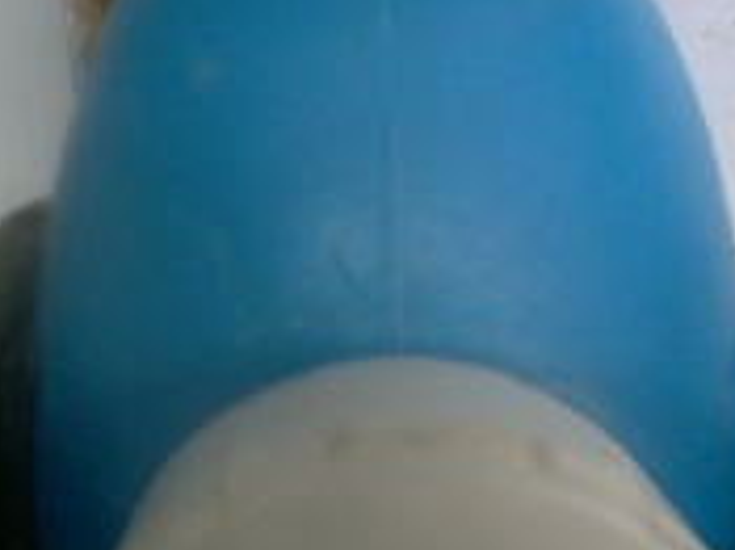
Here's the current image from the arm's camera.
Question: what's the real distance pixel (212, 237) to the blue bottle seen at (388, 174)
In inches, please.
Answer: 0.6 inches

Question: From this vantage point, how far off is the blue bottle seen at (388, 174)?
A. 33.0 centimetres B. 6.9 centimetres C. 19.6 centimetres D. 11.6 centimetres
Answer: B

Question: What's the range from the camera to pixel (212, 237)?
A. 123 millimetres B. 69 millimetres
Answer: B

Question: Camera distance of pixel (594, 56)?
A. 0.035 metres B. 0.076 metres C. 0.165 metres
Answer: B

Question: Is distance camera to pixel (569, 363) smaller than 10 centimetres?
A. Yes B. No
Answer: A

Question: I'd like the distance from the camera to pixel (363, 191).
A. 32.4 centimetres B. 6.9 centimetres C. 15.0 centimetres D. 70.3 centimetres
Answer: B

